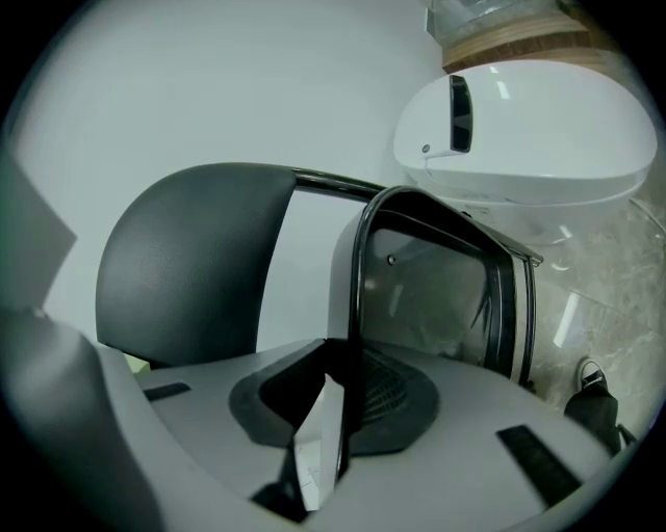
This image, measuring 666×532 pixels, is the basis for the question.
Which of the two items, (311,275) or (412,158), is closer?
(412,158)

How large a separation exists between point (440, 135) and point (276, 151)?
441 mm

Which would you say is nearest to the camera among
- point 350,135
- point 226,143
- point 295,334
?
point 226,143

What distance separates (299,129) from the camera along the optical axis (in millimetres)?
392

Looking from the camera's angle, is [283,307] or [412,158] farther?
[283,307]

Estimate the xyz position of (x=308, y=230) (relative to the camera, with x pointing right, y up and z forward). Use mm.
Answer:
(-78, 101, 489)

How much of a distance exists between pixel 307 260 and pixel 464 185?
0.487m

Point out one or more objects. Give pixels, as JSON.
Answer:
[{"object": "black frame tube", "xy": [358, 292]}]

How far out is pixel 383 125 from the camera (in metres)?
0.485

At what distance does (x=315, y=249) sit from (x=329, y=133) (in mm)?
392

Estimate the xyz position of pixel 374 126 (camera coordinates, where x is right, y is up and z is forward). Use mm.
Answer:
(154, 512, 473)

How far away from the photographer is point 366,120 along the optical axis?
0.457 meters

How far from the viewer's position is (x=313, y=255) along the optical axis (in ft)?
1.694

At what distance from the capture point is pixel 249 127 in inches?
13.30

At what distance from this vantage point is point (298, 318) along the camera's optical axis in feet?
1.812

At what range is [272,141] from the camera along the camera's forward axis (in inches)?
14.80

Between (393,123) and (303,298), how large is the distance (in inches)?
31.01

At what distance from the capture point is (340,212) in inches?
20.30
